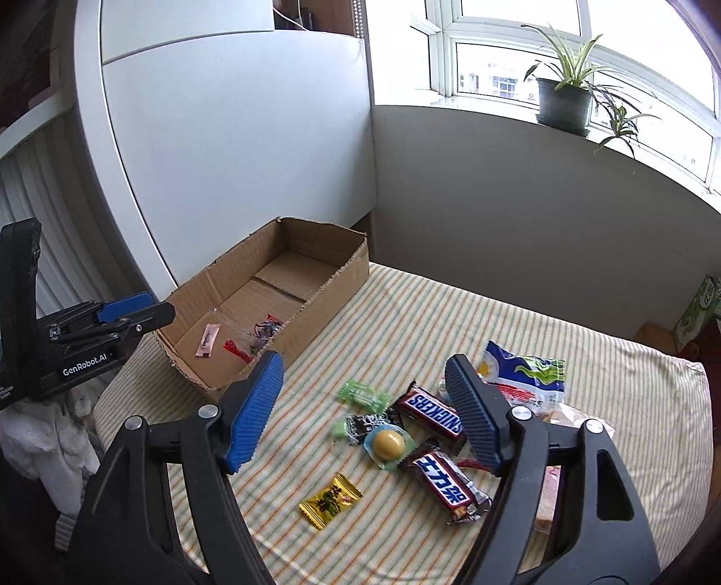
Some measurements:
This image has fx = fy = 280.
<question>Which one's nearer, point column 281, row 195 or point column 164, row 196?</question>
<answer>point column 164, row 196</answer>
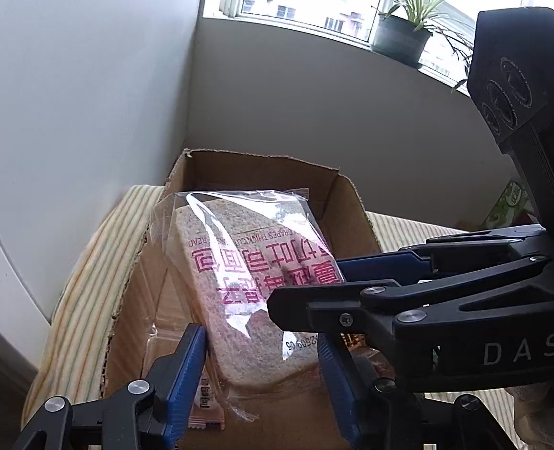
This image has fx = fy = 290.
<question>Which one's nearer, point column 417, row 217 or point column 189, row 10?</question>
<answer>point column 189, row 10</answer>
